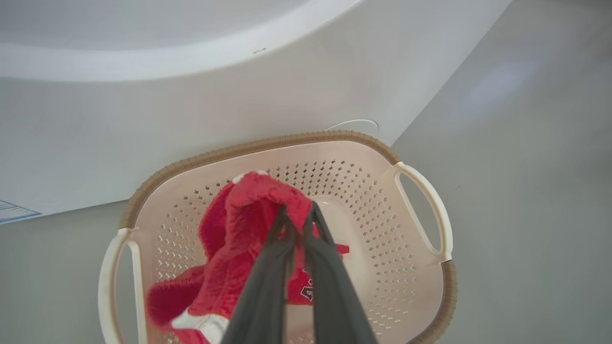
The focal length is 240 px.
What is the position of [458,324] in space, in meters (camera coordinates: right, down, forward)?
(0.215, 0.219, 0.317)

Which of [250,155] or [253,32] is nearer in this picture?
[253,32]

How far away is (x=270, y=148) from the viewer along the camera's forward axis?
0.258m

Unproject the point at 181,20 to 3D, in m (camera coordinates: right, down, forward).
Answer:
(-0.081, -0.098, 0.151)

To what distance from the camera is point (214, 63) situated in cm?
17.4

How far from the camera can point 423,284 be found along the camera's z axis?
226 mm

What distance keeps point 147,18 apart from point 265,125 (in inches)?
5.14

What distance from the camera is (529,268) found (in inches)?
14.52

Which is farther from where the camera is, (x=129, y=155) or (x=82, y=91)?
(x=129, y=155)

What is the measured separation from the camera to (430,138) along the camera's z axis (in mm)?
470

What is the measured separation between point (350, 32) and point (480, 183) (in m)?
0.416

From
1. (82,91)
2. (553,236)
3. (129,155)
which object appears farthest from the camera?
(553,236)

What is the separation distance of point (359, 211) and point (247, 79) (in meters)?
0.225

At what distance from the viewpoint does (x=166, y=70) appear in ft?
0.550

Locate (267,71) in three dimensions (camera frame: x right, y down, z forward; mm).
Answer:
(-30, -78, 188)

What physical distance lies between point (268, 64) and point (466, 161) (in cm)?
44.8

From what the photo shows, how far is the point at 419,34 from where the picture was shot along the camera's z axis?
0.641 ft

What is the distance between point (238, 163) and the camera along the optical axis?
25.5cm

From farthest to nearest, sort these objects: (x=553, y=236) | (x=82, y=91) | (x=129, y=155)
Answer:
(x=553, y=236)
(x=129, y=155)
(x=82, y=91)

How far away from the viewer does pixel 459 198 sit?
41.4 cm

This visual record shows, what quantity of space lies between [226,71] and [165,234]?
7.17 inches

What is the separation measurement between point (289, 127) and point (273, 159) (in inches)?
1.66

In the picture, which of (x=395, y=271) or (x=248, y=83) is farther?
(x=395, y=271)
